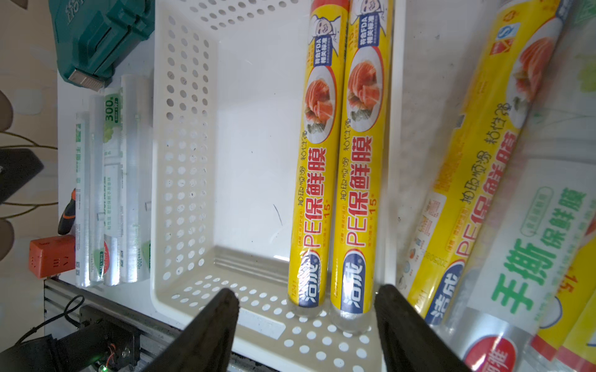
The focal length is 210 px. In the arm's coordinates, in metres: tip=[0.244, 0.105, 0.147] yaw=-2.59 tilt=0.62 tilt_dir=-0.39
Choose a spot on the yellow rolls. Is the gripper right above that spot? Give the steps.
Yellow rolls: pixel (343, 161)
Going straight down, the gripper lands at: (344, 247)
Offset right in the image ≈ 0.000 m
Offset up in the image ≈ 0.072 m
Image right, in the arm's axes = (cos(yaw), sin(yaw)) = (cos(-2.59), sin(-2.59)) = (-0.852, -0.524)
Image up, in the arm's axes = (-sin(yaw), cos(yaw)) = (0.524, -0.852)
Move = offset right * image right + offset up * image up = 0.000 * (-0.852, -0.524) + 0.072 * (0.524, -0.852) = (0.038, -0.061) m
Goal = tip + move = (0.244, 0.105) + (0.038, -0.061) = (0.282, 0.044) m
Length of the move = sqrt(0.038^2 + (-0.061)^2) = 0.072 m
Lined up (within 0.02 m)? 0.072 >= 0.02, so no
